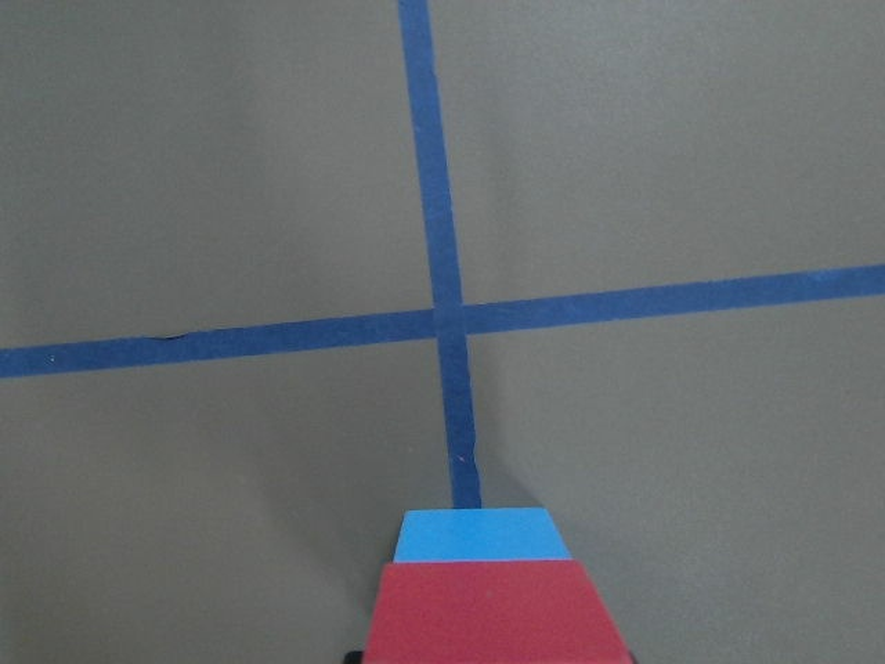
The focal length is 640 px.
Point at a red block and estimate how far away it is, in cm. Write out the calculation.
Position in the image: (495, 610)
Edge pixels: (375, 612), (607, 612)
Apparent size = 607 - 375 = 232 px
Actual size ≈ 5.1 cm
Depth = focal length * actual size / apparent size = 640 * 5.1 / 232 = 14.1 cm
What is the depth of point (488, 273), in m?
0.219
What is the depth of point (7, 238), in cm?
22.1
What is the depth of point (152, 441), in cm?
22.2
